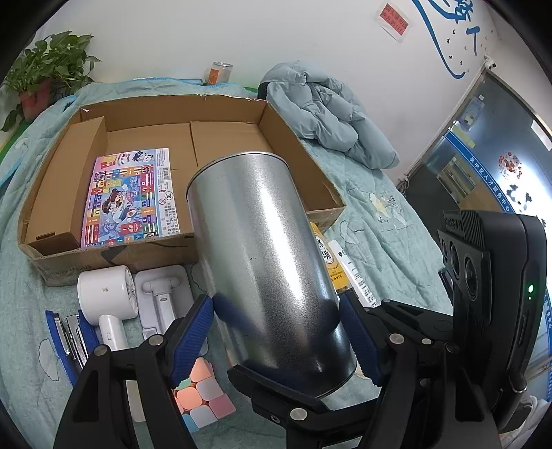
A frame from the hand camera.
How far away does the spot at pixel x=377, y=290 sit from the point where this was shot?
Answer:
33.6 centimetres.
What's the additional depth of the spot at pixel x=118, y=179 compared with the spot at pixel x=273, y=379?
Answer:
13.3 centimetres.
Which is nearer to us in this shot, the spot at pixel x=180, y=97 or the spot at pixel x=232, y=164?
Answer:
The spot at pixel x=232, y=164.
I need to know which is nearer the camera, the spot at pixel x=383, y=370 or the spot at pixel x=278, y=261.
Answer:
The spot at pixel x=383, y=370.
